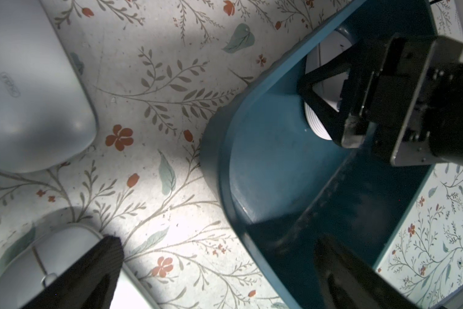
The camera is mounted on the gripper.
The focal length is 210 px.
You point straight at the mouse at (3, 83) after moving ten centimetres left and six centimetres up.
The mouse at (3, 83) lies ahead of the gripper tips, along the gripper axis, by three centimetres.
